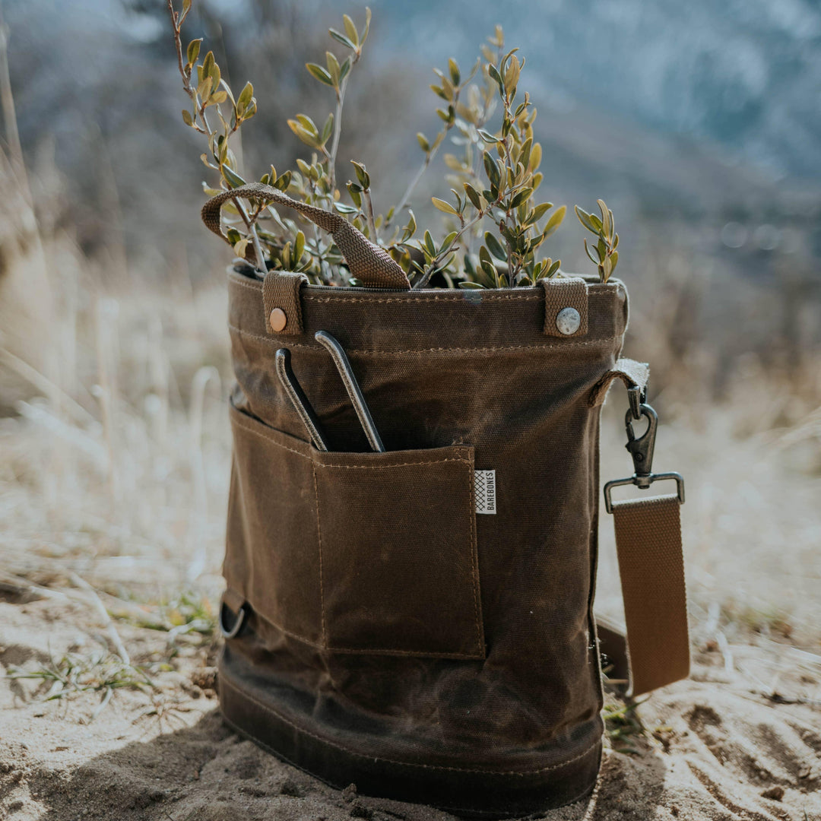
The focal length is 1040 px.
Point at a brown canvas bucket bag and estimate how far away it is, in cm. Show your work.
Location: (434, 530)
Edge pixels: (336, 215), (489, 816)
Apparent size = √((489 − 336)² + (816 − 215)²) = 620 px
True size ≈ 42.5 cm
Depth = focal length × true size ÷ apparent size = 1040 × 42.5 ÷ 620 = 71.3 cm
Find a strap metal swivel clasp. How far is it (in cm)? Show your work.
Location: (642, 450)
Edge pixels: (638, 388), (642, 489)
Apparent size = √((642 − 638)² + (489 − 388)²) = 101 px
True size ≈ 7.2 cm
Depth = focal length × true size ÷ apparent size = 1040 × 7.2 ÷ 101 = 74.1 cm
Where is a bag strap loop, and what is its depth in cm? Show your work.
Location: (334, 223)
Edge pixels: (218, 194), (409, 280)
Apparent size = √((409 − 218)² + (280 − 194)²) = 209 px
True size ≈ 14.0 cm
Depth = focal length × true size ÷ apparent size = 1040 × 14.0 ÷ 209 = 69.7 cm
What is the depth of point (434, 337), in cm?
68.0
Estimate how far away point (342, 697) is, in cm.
74.7
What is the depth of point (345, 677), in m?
0.739
